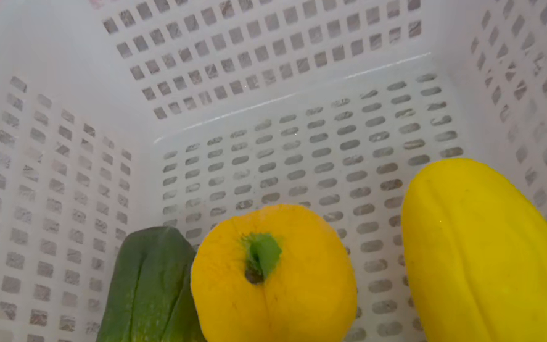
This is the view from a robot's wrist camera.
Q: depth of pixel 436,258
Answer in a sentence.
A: It's 14.6cm away.
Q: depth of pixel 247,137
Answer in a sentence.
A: It's 25.8cm away.
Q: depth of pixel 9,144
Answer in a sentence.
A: It's 18.6cm away.
